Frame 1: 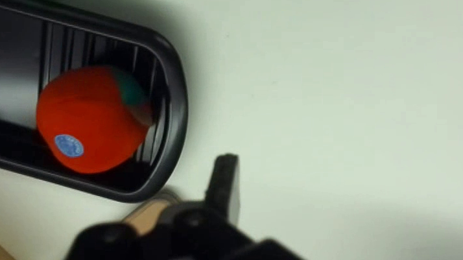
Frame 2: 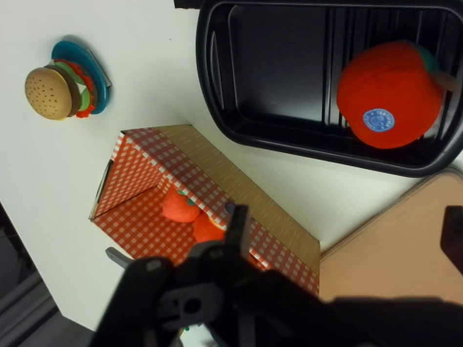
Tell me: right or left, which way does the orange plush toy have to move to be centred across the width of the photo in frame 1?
right
